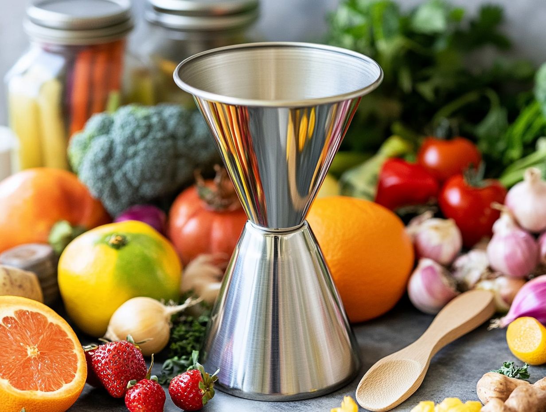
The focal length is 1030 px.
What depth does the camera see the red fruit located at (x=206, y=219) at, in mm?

642 millimeters.

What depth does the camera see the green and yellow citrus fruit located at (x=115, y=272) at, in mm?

566 millimeters.

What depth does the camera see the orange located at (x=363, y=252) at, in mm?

580 millimeters.

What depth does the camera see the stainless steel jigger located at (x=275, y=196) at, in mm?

503 millimeters.

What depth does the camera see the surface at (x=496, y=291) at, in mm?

595 millimeters.

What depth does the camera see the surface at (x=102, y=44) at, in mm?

686 millimeters.

